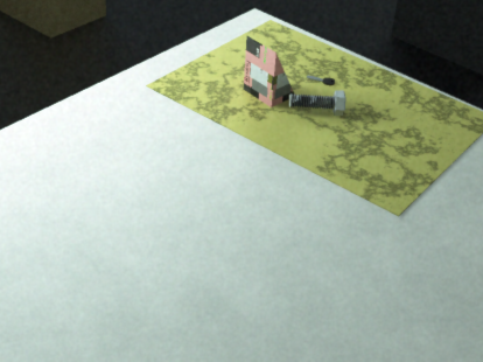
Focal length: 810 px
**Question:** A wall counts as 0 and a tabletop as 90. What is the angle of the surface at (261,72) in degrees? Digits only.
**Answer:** 0

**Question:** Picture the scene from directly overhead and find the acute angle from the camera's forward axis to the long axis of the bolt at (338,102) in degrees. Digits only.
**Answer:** 88

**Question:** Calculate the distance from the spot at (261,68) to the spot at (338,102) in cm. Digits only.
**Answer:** 11.8

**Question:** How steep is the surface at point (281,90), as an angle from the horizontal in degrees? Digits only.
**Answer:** 90

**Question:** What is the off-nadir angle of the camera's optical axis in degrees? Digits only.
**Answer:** 51

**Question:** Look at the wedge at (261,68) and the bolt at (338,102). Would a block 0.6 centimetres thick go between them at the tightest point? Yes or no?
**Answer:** yes

